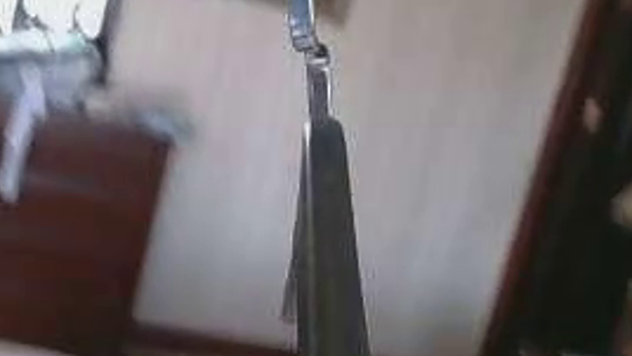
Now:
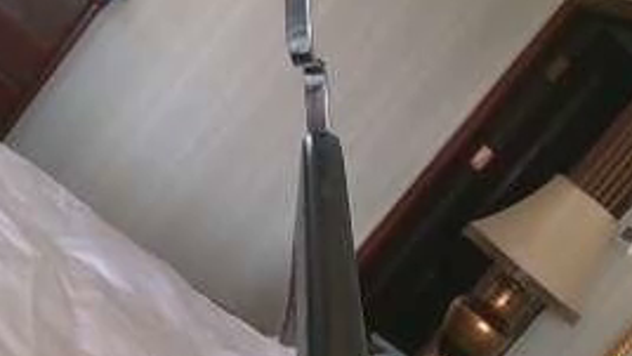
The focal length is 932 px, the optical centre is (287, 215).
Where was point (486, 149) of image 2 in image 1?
[593, 103]
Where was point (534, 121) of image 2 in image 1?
[628, 57]
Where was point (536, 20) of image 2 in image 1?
out of view
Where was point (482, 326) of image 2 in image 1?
out of view
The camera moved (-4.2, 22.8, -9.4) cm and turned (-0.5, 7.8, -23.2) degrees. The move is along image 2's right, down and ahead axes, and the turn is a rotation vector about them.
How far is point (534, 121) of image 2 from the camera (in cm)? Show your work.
Same point in image 1: (628, 57)
Lens distortion: small
Without the rotation = (628, 57) rotated by (0.5, -7.8, 23.2) degrees = (528, 172)
Shift in y = 172 - 121 = 51 px
Pixels from centre = 172 - 215 = -43 px
Depth = (focal length · move down - pixels from centre · move ahead) / shift = (932 · 22.8 - (-43) · (-9.4)) / 51 = (21249.6 - 404.2) / 51 = 20845.4 / 51 = 408.7 cm
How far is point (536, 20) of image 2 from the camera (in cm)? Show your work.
Same point in image 1: out of view, so can't triangulate
Depth ≈ 401.1 cm
